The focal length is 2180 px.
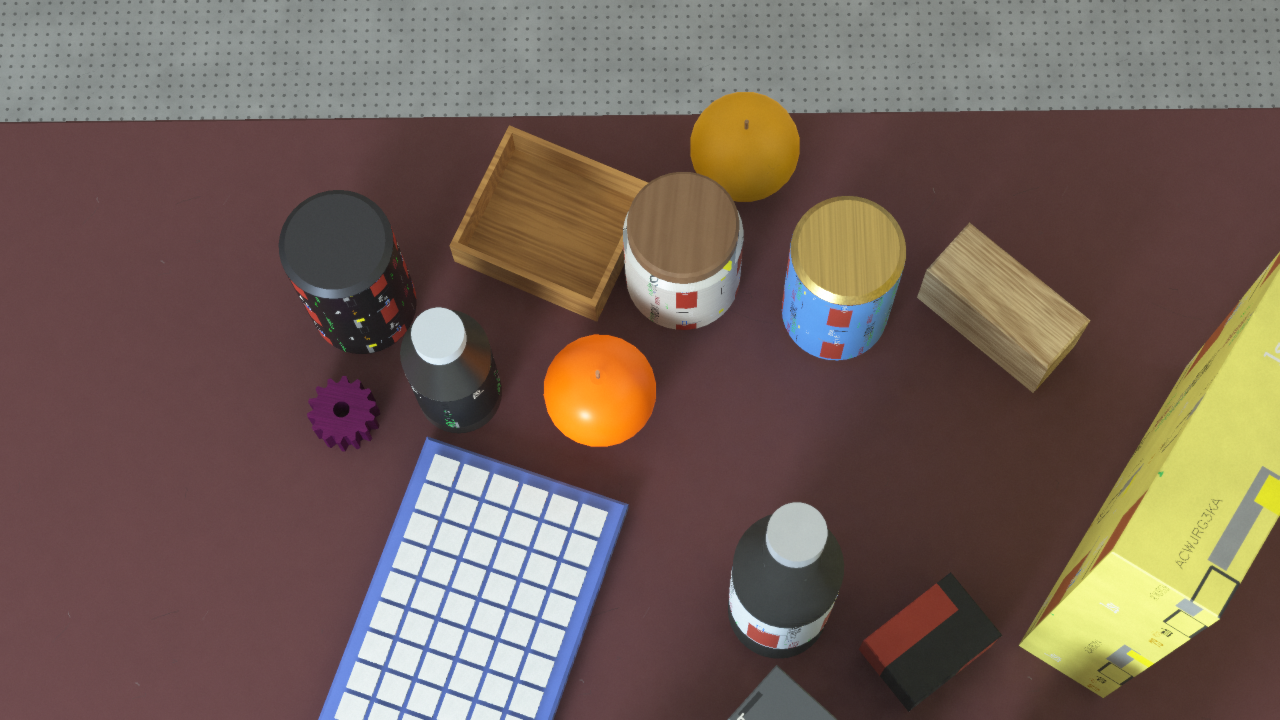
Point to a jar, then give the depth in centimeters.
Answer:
[683,250], 126.0 centimeters

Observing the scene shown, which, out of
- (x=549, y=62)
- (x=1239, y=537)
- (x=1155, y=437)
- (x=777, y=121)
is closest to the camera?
(x=1239, y=537)

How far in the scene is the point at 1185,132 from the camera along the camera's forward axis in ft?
4.541

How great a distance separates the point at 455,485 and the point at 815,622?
250mm

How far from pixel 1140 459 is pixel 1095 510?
3.92 inches

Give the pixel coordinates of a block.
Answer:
[1001, 307]

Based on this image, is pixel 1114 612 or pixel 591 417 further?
pixel 591 417

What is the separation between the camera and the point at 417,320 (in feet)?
4.018

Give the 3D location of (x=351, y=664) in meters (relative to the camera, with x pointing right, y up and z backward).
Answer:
(-0.171, -0.180, -1.286)

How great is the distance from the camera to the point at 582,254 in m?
1.366

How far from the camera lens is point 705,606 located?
130.6 cm

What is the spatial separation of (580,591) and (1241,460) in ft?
1.402

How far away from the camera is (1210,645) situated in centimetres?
129.4

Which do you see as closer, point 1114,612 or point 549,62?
point 1114,612

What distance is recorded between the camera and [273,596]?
4.307 feet

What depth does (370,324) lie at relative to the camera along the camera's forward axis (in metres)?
1.297

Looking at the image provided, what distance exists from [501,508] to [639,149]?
0.251m

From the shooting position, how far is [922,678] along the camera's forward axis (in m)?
1.255

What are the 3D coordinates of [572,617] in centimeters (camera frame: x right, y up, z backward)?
(-4.0, -15.3, -129.2)
